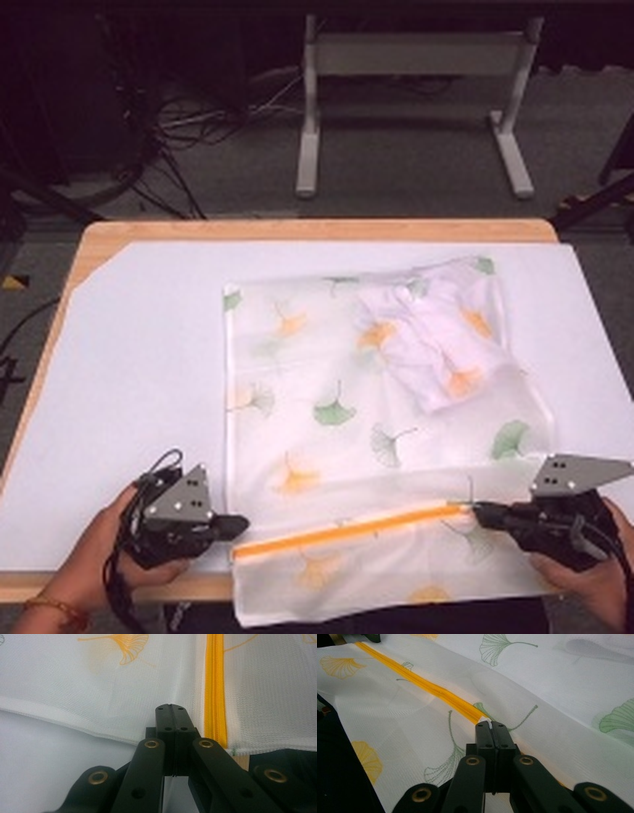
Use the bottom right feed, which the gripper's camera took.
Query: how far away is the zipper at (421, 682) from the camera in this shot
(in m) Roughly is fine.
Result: 0.20 m
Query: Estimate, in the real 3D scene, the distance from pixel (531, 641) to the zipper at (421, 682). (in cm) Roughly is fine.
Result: 13 cm
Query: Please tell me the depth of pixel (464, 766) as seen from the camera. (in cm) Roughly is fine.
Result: 7 cm
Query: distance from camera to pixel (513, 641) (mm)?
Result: 180 mm
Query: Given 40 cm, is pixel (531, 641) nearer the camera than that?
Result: Yes
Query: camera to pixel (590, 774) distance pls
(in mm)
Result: 96 mm
